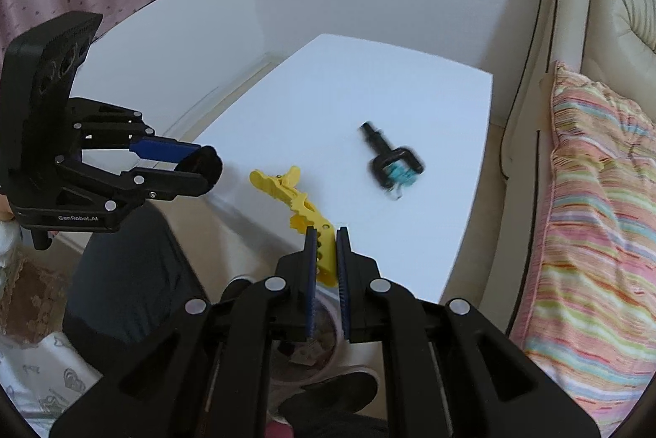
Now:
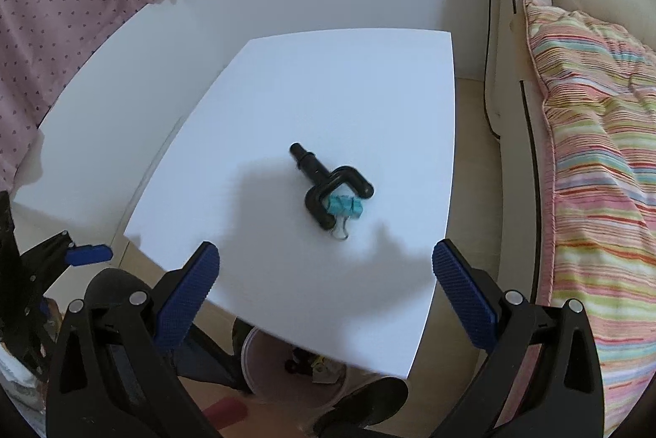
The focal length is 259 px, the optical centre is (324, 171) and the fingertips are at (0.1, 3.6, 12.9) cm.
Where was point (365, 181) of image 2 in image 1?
[417, 162]
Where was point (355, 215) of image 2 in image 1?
[408, 183]
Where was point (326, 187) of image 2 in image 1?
[391, 158]
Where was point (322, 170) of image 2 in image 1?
[387, 146]
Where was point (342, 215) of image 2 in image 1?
[399, 180]
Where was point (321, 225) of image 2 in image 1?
[382, 184]
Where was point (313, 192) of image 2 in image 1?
[379, 159]
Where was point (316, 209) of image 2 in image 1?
[380, 171]
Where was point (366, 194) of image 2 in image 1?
[418, 171]
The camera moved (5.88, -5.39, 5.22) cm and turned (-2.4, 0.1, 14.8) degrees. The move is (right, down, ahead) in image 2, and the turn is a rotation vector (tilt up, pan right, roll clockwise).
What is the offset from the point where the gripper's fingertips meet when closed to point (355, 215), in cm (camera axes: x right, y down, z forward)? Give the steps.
In image 1: (408, 183)
Lens distortion: small
With the camera's turn undone = (408, 183) rotated by (2.4, -0.1, -14.8) degrees = (406, 150)
Shift in y = 150 - 215 = -65 px
Pixels from centre = 150 - 171 = -21 px
Depth = (focal length * move down - pixels from centre * move ahead) / shift = (259 * (-5.39) - (-21) * 5.22) / (-65) = (-1396.01 - (-109.62)) / (-65) = -1286.39 / (-65) = 19.8 cm
Right of the camera = (x - centre x) * depth / focal length = (355 - 324) * 19.8 / 259 = 2.4 cm
Down from the camera = (y - centre y) * depth / focal length = (215 - 171) * 19.8 / 259 = 3.4 cm
Offset = (right, down, depth) - fingertips = (2.4, 3.4, 19.8) - (0.1, 3.6, 12.9) = (2.3, -0.2, 6.9) cm
Between the fingers? no
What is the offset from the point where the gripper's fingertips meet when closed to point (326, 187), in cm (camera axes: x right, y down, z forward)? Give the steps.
In image 1: (391, 158)
Lens distortion: small
With the camera's turn undone = (391, 158) rotated by (2.4, -0.1, -14.8) degrees = (384, 131)
Shift in x = 384 - 326 = 58 px
Pixels from centre = 384 - 324 = 60 px
Depth = (focal length * move right - pixels from centre * move ahead) / shift = (259 * 5.88 - 60 * 5.22) / 58 = (1522.92 - 313.2) / 58 = 1209.72 / 58 = 20.9 cm
Right of the camera = (x - centre x) * depth / focal length = (326 - 324) * 20.9 / 259 = 0.2 cm
Down from the camera = (y - centre y) * depth / focal length = (187 - 171) * 20.9 / 259 = 1.3 cm
Offset = (right, down, depth) - fingertips = (0.2, 1.3, 20.9) - (0.1, 3.6, 12.9) = (0.1, -2.3, 8.0) cm
Between the fingers? no
